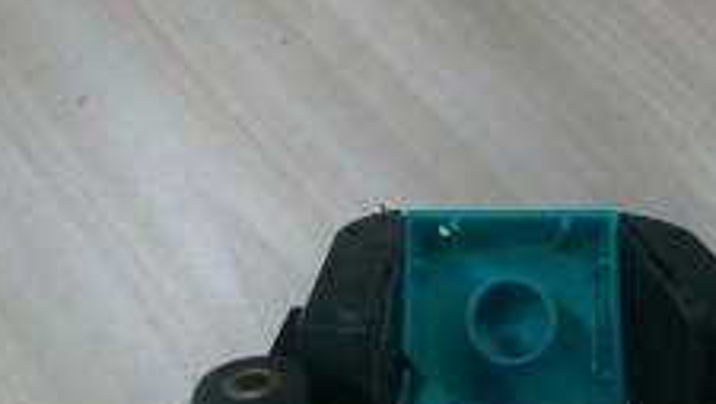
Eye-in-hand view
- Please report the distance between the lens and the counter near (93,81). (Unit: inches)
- The depth of the counter near (93,81) is 5.7 inches.
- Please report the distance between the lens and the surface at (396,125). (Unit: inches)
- The depth of the surface at (396,125) is 5.2 inches.
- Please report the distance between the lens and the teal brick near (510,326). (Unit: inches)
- The depth of the teal brick near (510,326) is 3.5 inches.
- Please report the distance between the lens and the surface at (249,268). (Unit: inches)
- The depth of the surface at (249,268) is 5.1 inches.
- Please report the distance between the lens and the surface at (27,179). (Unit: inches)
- The depth of the surface at (27,179) is 5.6 inches.
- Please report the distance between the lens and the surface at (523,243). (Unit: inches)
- The depth of the surface at (523,243) is 3.6 inches.
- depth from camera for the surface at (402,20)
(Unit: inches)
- The range from the camera to the surface at (402,20) is 5.4 inches.
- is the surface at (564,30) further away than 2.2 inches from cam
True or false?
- true
